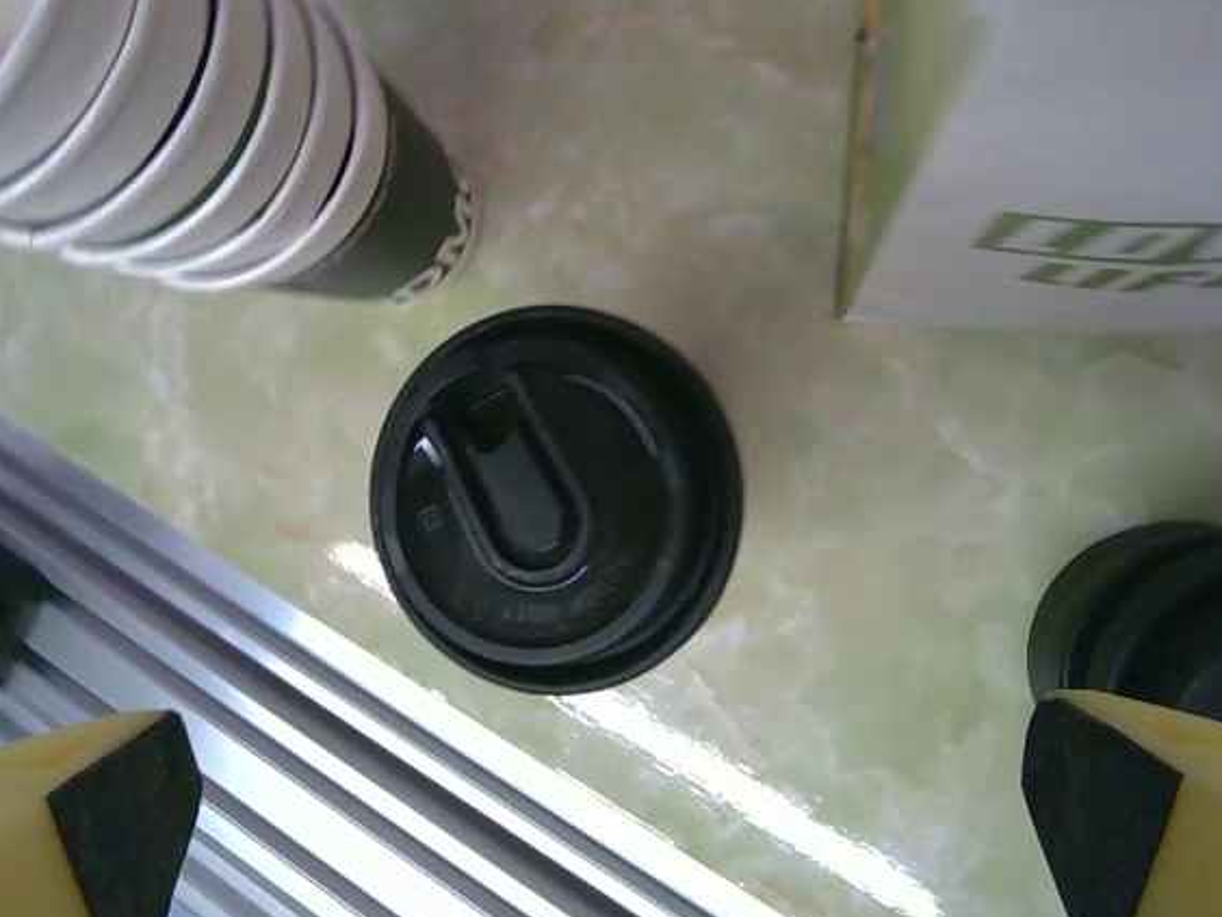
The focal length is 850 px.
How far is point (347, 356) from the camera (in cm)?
33.1
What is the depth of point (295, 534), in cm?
33.4
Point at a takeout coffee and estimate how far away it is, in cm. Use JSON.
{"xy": [555, 495], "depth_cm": 17.9}
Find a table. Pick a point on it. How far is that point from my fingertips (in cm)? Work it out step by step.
Where the fingertips would meet: pixel (609, 742), depth ≈ 9.3 cm
Table: pixel (609, 128), depth ≈ 30.9 cm
Ahead = object depth - fingertip depth = 30.9 - 9.3 = 21.6 cm
Right of the fingertips ≈ 0.4 cm
Down from the fingertips ≈ -14.0 cm
Distance = √(ahead² + right² + down²) = √(21.6² + 0.4² + (-14.0)²) = 25.7 cm
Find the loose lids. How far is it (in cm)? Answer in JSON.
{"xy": [1162, 616], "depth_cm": 20.9}
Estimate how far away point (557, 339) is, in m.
0.19
